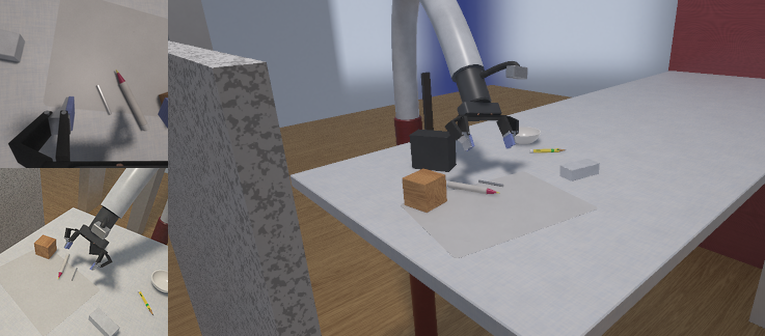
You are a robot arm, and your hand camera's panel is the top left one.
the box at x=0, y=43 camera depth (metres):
0.176
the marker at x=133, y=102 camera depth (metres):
0.209
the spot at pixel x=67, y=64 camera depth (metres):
0.213
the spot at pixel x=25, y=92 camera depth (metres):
0.196
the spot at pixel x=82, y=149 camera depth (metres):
0.198
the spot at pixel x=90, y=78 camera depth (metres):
0.216
